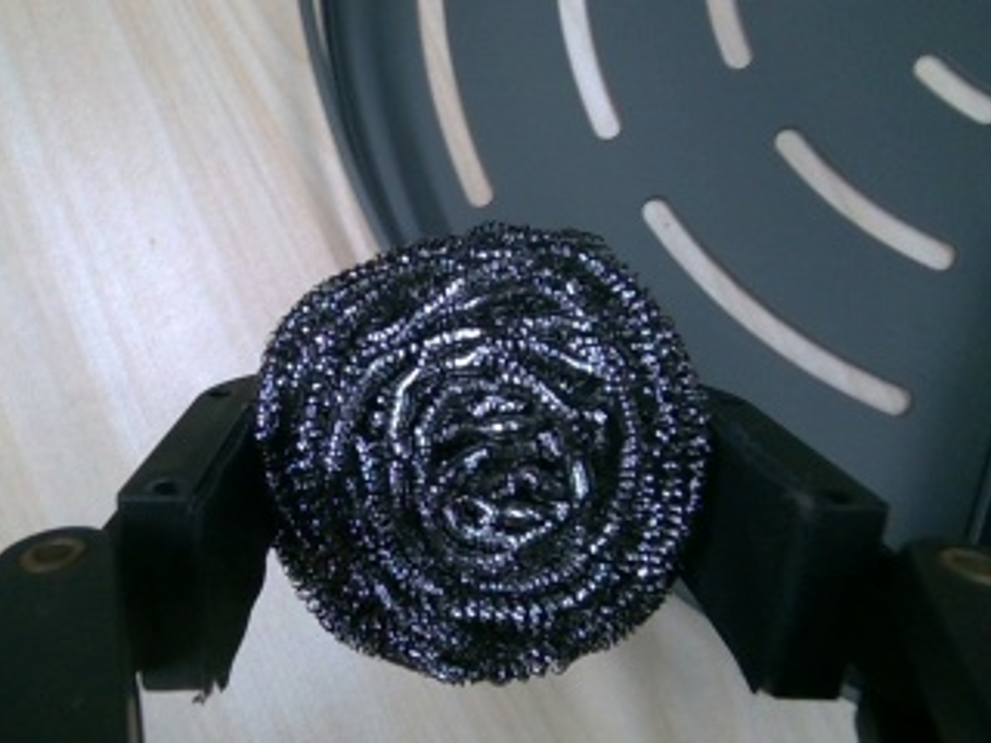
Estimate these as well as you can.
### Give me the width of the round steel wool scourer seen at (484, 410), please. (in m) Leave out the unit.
0.046

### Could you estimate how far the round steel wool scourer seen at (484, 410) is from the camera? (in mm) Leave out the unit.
65

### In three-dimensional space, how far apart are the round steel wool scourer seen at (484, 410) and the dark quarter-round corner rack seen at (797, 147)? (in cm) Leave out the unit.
16.9

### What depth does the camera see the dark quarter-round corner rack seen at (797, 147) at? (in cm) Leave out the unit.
18.3

